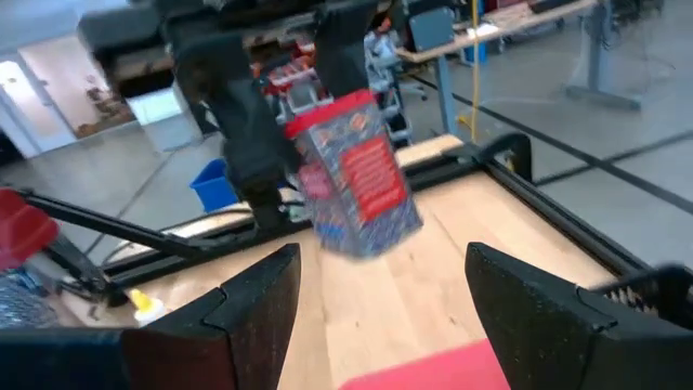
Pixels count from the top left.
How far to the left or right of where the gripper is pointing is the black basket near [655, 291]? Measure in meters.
Close to 0.243 meters to the right.

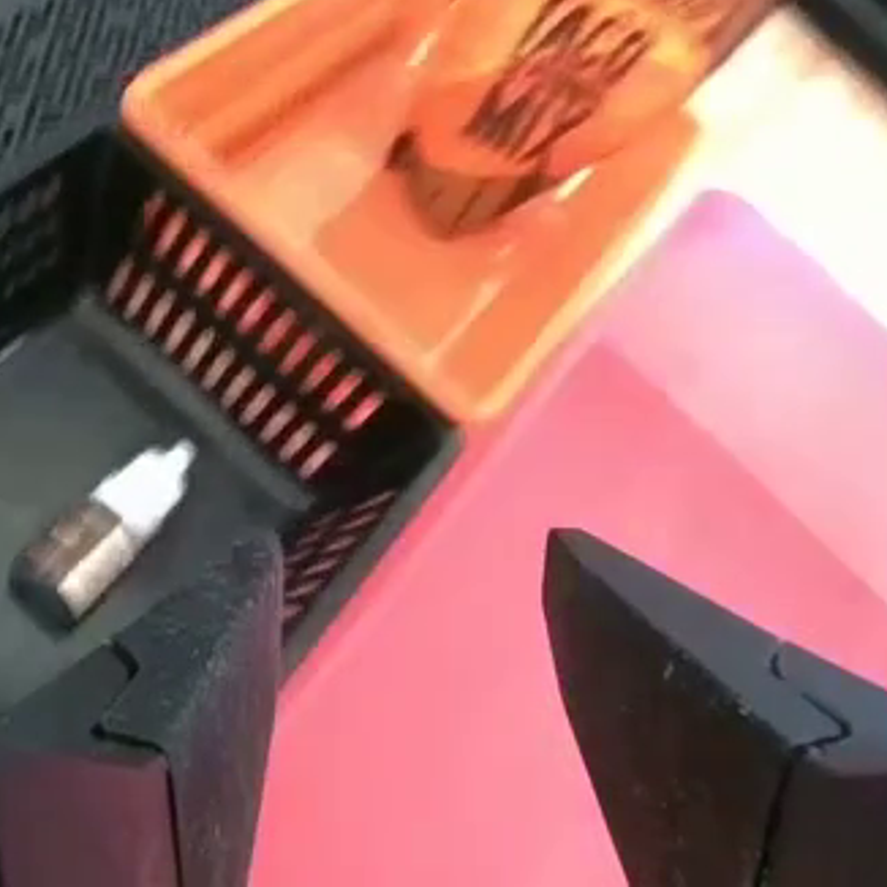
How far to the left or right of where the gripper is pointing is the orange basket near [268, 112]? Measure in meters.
Close to 0.028 meters to the left.

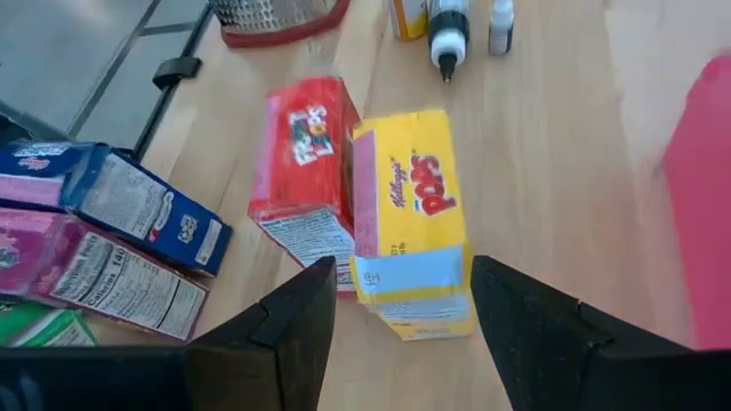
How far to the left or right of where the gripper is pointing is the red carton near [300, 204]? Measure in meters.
Close to 0.037 meters to the left.

